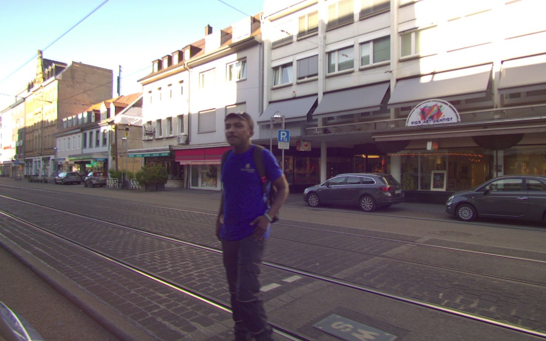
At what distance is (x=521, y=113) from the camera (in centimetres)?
1306

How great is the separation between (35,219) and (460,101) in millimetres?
17068

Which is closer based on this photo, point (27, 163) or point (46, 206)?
point (46, 206)

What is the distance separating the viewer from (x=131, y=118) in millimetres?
42314

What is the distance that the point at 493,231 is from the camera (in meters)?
8.82

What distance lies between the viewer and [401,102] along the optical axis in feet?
49.4

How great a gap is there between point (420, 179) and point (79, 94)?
193ft

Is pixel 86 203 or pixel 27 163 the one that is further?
pixel 27 163

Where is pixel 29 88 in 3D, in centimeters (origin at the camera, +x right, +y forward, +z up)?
(-4924, 6867, 1632)

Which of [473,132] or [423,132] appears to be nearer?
[473,132]

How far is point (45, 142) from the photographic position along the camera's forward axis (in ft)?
197

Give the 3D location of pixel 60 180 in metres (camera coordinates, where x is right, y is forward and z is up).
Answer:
(-24.64, 39.52, -1.15)

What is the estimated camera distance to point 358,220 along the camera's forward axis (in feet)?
36.5

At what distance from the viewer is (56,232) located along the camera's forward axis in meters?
8.13

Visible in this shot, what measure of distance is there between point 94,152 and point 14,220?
1466 inches

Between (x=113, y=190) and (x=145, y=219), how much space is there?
20.7 m

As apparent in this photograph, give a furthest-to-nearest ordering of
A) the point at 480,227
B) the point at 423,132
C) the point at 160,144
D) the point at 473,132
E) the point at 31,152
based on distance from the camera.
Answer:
1. the point at 31,152
2. the point at 160,144
3. the point at 423,132
4. the point at 473,132
5. the point at 480,227

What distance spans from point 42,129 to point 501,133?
69.6 metres

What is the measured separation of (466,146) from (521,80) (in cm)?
316

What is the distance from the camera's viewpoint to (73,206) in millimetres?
14493

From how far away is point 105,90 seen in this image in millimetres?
60818

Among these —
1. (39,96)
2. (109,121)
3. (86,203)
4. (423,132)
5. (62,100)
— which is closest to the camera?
(423,132)

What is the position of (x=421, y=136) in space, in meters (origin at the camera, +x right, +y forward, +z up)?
(6.41, 14.03, 1.44)
